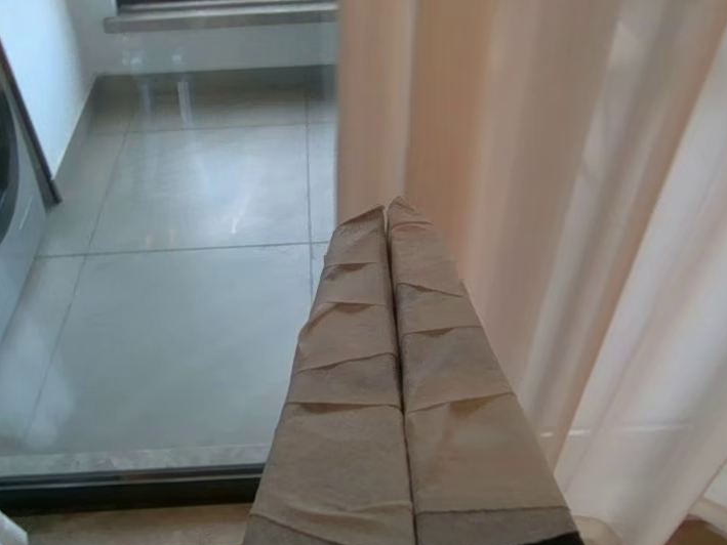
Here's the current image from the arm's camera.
i need the depth for point column 501, row 40
I need it in metres. Reply in plain English. Answer: It's 0.447 metres away.
In three-dimensional space, how far apart are point column 676, row 360 and point column 387, row 152? I need it in metres. Reply in plain English. Answer: My estimate is 0.467 metres.
Would you say point column 676, row 360 sits under 1 metre away from the camera? True or false? Answer: true
depth from camera for point column 576, row 73
I need it in metres. Reply in plain English. Answer: Close to 0.471 metres.
Which is nearer to us in this shot, point column 724, row 392 or point column 387, row 152? Reply in plain English. Answer: Pretty sure it's point column 387, row 152.
